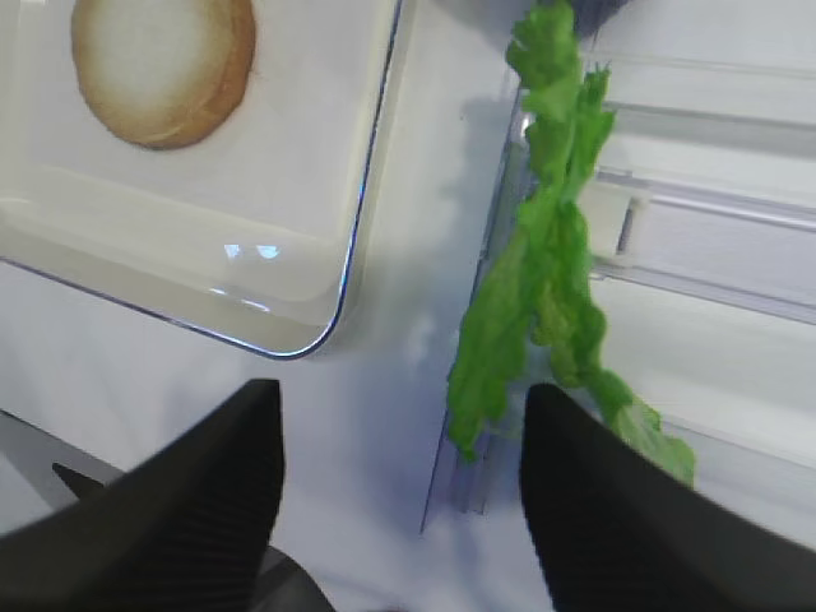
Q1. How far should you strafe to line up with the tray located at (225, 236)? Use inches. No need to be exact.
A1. 3 inches to the left

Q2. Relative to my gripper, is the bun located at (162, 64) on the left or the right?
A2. Left

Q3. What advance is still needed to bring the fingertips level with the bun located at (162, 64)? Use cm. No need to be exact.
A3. Approximately 19 centimeters

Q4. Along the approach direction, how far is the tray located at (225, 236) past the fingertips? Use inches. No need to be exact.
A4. Approximately 7 inches

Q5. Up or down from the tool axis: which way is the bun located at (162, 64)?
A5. Up

